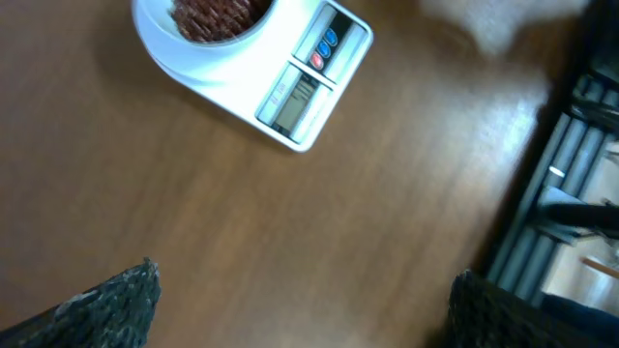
Question: The scale at [274, 75] is on the left or the right of the end effector?
[1] right
[2] left
Answer: 2

Question: Based on the hand-eye camera, up or down to aim at the scale at [274, 75]?
[1] up
[2] down
Answer: 1

Question: In the approach direction, what's the distance between the fingertips and the scale at [274, 75]?
[1] 0.170 m
[2] 0.256 m
Answer: 2

